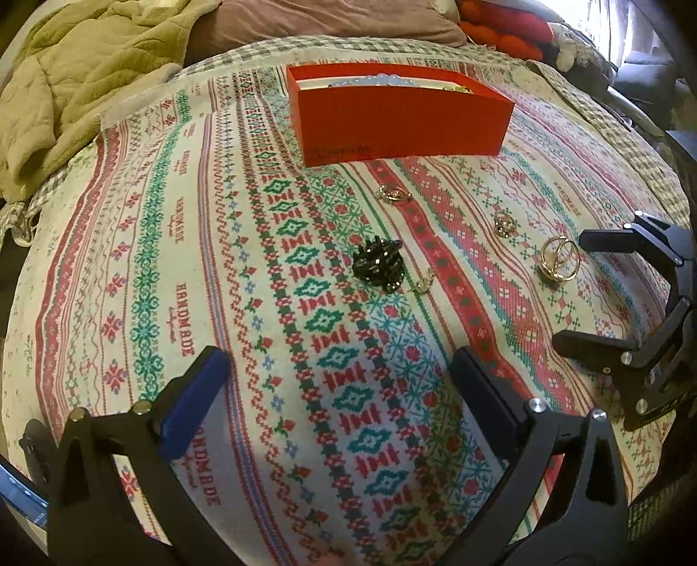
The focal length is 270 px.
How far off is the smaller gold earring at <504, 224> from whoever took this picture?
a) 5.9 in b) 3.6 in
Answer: a
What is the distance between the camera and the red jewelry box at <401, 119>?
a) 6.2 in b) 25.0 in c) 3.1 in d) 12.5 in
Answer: a
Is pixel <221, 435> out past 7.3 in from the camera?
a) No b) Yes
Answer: a
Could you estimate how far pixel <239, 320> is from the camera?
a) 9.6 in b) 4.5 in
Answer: b
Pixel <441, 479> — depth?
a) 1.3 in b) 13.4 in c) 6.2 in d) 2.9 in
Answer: d
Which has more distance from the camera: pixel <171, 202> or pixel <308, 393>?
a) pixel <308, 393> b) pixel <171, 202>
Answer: b
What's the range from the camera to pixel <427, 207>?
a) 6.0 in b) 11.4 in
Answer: a
